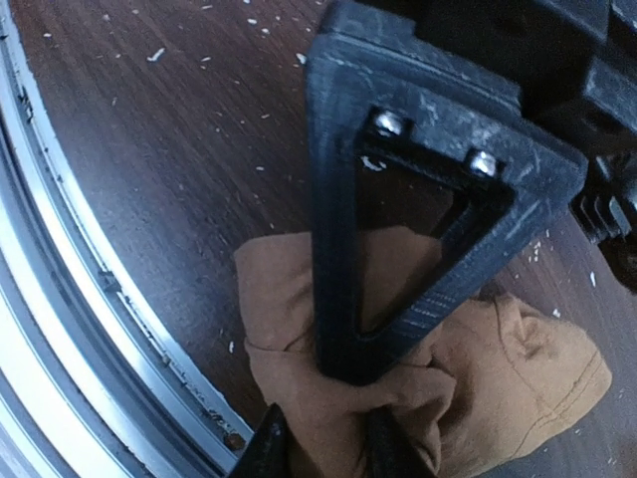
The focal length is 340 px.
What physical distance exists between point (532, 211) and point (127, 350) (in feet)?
0.44

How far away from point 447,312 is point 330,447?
0.05m

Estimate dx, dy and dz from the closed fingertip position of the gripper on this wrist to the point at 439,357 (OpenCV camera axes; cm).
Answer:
(3.7, -1.5, 1.0)

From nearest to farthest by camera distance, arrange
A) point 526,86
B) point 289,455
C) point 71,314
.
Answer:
point 526,86
point 289,455
point 71,314

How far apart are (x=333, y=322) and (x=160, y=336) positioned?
0.07m

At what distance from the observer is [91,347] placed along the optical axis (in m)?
0.10

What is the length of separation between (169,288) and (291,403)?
57 millimetres

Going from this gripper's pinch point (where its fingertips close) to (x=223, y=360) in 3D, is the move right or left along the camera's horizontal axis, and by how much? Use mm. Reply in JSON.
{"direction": "left", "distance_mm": 35}

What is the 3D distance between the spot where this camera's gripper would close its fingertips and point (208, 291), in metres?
0.06

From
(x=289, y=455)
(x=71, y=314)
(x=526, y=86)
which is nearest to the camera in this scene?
(x=526, y=86)

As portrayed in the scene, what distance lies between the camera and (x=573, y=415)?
99 mm

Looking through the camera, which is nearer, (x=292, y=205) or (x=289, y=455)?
(x=289, y=455)

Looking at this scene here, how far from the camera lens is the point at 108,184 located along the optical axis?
105 millimetres

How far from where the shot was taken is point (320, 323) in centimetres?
8.0

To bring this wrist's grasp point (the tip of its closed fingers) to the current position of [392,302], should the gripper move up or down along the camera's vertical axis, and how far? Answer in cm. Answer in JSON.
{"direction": "up", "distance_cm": 3.8}

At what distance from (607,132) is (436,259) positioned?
5.0 centimetres

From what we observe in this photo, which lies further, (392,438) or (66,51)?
(66,51)

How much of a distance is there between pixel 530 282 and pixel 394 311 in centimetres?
10.3

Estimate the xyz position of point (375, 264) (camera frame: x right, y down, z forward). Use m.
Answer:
(0.013, 0.007, 0.083)

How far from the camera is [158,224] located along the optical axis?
0.353ft

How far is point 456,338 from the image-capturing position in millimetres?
104

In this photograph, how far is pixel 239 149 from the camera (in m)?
0.12

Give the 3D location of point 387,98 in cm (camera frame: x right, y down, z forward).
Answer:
(1.2, -2.6, 5.8)

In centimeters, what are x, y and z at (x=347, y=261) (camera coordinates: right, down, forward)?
(0.6, 0.5, 7.4)

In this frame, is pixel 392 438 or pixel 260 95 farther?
pixel 260 95

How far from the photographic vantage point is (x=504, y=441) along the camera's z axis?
4.00 inches

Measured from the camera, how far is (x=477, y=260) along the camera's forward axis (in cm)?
6.9
